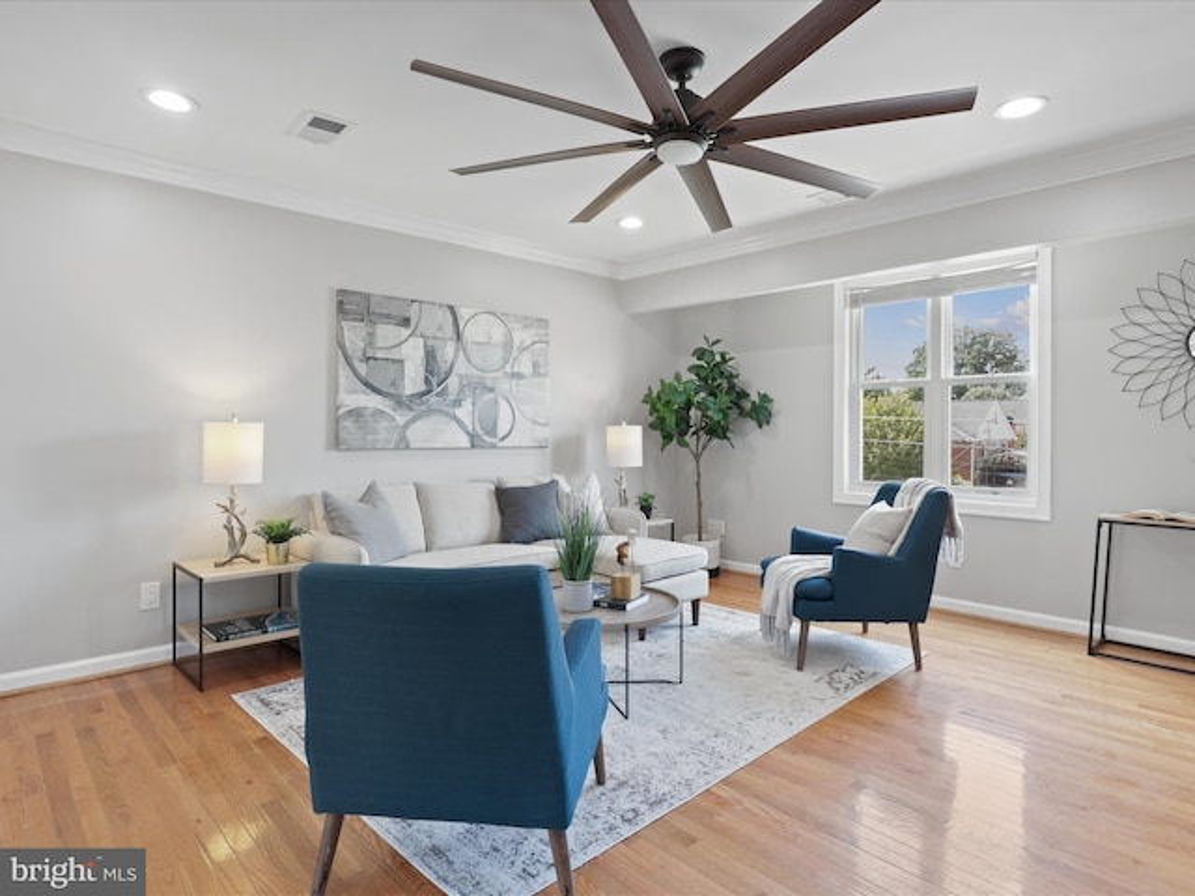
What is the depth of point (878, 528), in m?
3.578
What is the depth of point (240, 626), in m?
3.492
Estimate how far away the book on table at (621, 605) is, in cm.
306.1
